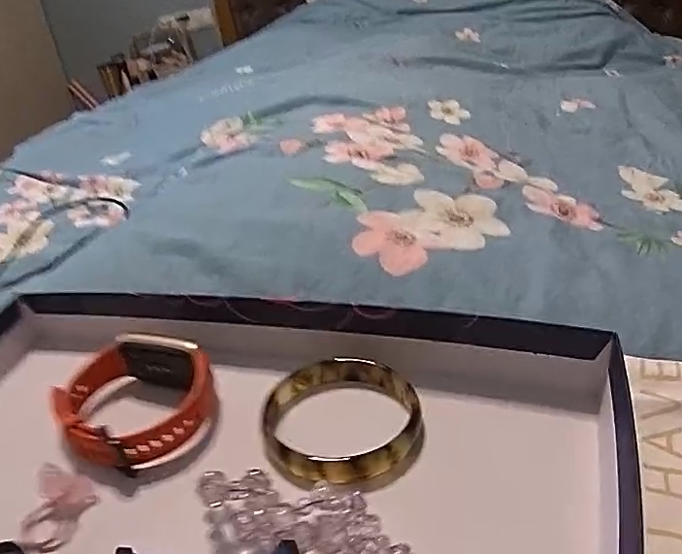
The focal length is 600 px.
### Seen from the camera, which is farther off, point (308, 522) or point (303, 82)?
Point (303, 82).

### How far into the scene is the tray seen at (621, 485), counting from the camera? (in cm)
16.9 cm.

### Is point (145, 111) more in the foreground than point (394, 122)? (Y/N)
N.

### What distance is point (13, 347) from the camera at? (in cm)
29.0 cm.

